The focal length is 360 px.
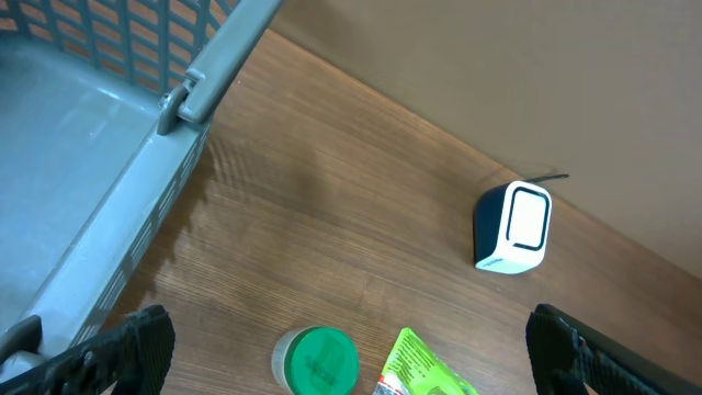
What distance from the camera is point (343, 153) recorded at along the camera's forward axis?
503 mm

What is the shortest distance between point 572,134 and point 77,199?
62.6 cm

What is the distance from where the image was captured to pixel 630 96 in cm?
44.1

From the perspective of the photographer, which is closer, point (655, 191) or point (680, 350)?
point (655, 191)

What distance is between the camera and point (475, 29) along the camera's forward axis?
0.43 m

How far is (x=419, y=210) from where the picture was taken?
1.714ft

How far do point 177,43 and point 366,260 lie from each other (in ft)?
1.04

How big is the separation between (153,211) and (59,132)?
31.7cm

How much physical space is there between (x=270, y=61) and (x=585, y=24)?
390 mm

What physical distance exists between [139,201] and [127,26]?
270 mm

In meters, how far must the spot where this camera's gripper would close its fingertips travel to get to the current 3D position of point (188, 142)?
0.10

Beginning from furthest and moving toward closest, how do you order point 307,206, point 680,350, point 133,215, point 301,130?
point 680,350, point 301,130, point 307,206, point 133,215

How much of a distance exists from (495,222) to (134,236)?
18.21 inches

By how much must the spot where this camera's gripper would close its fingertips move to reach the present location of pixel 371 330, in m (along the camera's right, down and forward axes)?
(0.025, 0.127, 0.338)

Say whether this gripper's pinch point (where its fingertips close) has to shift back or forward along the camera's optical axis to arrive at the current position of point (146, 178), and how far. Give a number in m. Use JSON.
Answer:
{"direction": "forward", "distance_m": 0.039}

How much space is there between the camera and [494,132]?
567 millimetres

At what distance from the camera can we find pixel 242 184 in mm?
431

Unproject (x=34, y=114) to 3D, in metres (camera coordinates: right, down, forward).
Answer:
(-0.312, -0.083, 0.347)

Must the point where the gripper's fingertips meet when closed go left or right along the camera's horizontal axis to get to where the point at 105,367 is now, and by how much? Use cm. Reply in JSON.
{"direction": "left", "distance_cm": 4.8}

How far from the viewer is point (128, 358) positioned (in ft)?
0.25

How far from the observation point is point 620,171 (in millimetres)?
556

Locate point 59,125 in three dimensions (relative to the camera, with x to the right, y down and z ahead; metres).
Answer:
(-0.293, -0.073, 0.354)

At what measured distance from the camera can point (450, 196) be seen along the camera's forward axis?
0.55 meters

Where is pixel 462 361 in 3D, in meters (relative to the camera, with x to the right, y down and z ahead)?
(0.146, 0.215, 0.468)

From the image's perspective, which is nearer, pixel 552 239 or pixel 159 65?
pixel 159 65

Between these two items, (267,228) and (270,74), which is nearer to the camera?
(267,228)

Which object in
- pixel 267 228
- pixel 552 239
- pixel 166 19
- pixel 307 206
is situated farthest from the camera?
pixel 552 239
